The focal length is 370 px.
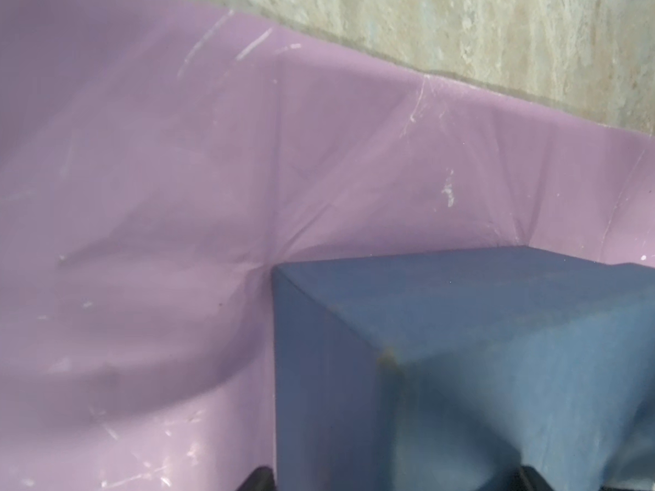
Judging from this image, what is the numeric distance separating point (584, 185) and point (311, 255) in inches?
6.48

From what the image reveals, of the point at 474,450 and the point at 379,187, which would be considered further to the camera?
the point at 379,187

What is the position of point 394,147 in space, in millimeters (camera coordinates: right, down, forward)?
(26, -34, 139)

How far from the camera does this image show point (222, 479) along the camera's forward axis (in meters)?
0.133

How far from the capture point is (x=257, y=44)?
0.385ft

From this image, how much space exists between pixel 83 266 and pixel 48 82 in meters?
0.041

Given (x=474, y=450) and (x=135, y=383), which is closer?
(x=474, y=450)

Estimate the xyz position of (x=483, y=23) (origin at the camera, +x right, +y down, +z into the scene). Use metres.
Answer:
(0.064, -0.084, 0.146)

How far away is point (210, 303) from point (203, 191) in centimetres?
3.2

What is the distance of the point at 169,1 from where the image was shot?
10.9 centimetres

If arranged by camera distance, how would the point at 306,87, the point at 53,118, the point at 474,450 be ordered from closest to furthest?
the point at 474,450
the point at 53,118
the point at 306,87

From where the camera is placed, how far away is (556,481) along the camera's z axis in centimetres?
8.8

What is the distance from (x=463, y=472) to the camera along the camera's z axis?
0.071 meters

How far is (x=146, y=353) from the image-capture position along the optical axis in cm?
11.9

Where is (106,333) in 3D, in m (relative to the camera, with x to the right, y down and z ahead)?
(-0.059, 0.023, 0.114)

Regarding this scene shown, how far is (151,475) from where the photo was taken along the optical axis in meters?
0.124

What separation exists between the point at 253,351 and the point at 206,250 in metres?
0.035

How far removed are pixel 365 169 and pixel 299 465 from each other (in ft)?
0.305

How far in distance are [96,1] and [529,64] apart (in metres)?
0.156

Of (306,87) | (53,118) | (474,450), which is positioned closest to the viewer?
(474,450)

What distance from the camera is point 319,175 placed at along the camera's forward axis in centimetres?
13.0

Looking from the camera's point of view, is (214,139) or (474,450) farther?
(214,139)

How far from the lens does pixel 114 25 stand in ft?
0.346
